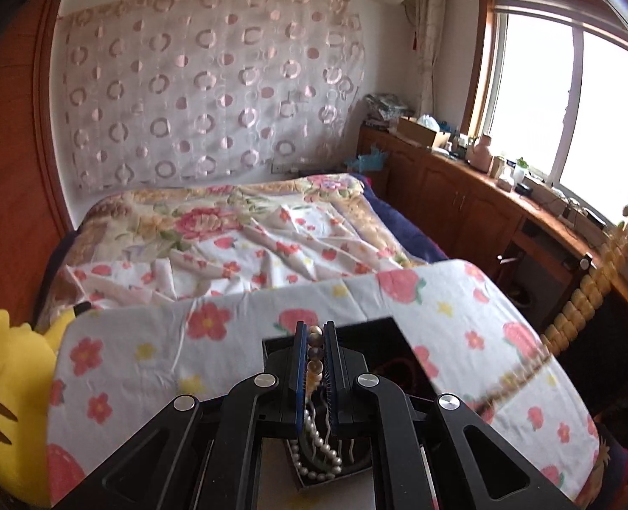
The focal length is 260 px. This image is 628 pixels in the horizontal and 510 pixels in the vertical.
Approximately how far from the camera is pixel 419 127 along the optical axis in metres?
1.519

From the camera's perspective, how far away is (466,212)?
4.255ft

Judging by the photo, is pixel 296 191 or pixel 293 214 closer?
pixel 293 214

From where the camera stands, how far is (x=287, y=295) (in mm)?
331

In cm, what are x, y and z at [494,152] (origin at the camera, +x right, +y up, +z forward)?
(113.5, 66.2, 127.3)

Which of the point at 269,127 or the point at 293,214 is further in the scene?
the point at 269,127

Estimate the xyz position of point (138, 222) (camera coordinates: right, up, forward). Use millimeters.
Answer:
(-690, 132, 856)

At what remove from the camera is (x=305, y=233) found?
948 millimetres

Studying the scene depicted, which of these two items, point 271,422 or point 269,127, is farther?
point 269,127

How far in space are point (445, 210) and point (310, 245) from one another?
1017 mm

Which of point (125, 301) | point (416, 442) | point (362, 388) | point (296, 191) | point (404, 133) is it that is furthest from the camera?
point (404, 133)

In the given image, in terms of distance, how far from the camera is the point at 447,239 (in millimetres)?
1455

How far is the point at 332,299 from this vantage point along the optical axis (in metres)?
0.334

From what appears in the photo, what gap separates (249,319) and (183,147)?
1778mm

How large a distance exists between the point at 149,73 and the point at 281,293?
1847 mm

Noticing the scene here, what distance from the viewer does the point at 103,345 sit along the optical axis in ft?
0.728

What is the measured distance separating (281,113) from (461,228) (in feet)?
4.843

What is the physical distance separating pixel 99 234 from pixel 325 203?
98.4 cm

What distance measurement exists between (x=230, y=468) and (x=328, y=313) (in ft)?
0.905

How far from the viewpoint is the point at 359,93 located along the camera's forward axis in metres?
1.833

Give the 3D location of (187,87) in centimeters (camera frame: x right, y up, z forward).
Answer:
(-85.4, 114.3, 134.6)

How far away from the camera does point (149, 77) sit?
1.174 m

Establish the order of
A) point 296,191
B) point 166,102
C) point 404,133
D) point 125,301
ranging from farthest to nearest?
1. point 404,133
2. point 166,102
3. point 296,191
4. point 125,301
